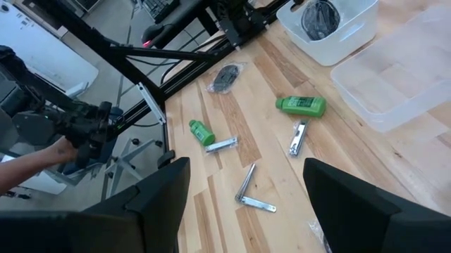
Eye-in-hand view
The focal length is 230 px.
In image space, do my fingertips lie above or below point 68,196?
The fingertips appear above point 68,196 in the photo.
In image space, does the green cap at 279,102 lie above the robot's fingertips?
Yes.
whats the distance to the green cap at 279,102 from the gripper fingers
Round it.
The green cap at 279,102 sits 16 in from the gripper's fingertips.
